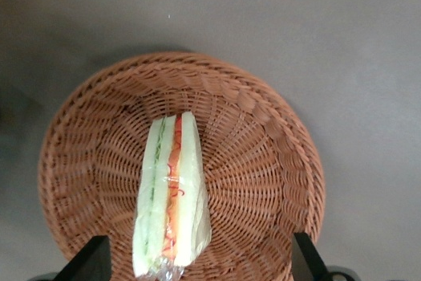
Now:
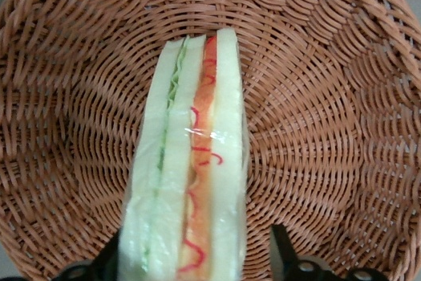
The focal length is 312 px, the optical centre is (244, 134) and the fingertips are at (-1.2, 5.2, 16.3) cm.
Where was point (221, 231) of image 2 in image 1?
[184, 230]
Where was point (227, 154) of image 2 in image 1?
[186, 189]
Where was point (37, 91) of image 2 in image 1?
[77, 153]
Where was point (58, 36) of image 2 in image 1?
[89, 121]
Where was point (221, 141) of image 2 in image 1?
[183, 183]
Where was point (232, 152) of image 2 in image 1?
[189, 188]
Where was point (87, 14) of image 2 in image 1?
[105, 107]
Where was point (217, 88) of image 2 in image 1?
[182, 151]
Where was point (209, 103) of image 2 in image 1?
[177, 161]
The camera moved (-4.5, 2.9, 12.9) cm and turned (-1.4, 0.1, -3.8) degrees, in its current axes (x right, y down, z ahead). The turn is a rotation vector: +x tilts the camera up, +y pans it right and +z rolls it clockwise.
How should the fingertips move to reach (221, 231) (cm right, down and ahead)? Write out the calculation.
Same point in image 1: (184, 230)
Lens distortion: small
With the camera's turn undone = (184, 230) rotated by (1.4, -0.1, 3.8) degrees = (178, 218)
Disparity in x = 178 - 221 = -43 px
Pixels from centre = 178 - 244 = -66 px
Depth = (focal length × move right - pixels from centre × move ahead) / disparity = (312 × (-4.5) - (-66) × 12.9) / (-43) = (-1404 - (-851.4)) / (-43) = -552.6 / (-43) = 12.9 cm
Right of the camera = (x - centre x) × depth / focal length = (221 - 244) × 12.9 / 312 = -1.0 cm
Down from the camera = (y - centre y) × depth / focal length = (231 - 134) × 12.9 / 312 = 4.0 cm
Offset = (right, down, depth) - fingertips = (-1.0, 4.0, 12.9) - (-1.2, 5.2, 16.3) = (0.2, -1.2, -3.4) cm
If I closed now, would that point be between the fingertips? no
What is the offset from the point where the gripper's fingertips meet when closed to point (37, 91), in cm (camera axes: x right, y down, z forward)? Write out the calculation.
Same point in image 1: (77, 153)
Lens distortion: small
With the camera's turn undone = (77, 153) rotated by (1.4, -0.1, 3.8) degrees = (76, 134)
Disparity in y = 134 - 91 = 43 px
Pixels from centre = 134 - 134 = 0 px
Depth = (focal length × move down - pixels from centre × move ahead) / disparity = (312 × 2.9 - 0 × 12.9) / 43 = (904.8 - 0) / 43 = 904.8 / 43 = 21.0 cm
Right of the camera ≈ -14.1 cm
Down from the camera ≈ -2.9 cm
Offset = (right, down, depth) - fingertips = (-14.1, -2.9, 21.0) - (-1.2, 5.2, 16.3) = (-12.9, -8.1, 4.7) cm
If I closed now, would that point be between the fingertips? no
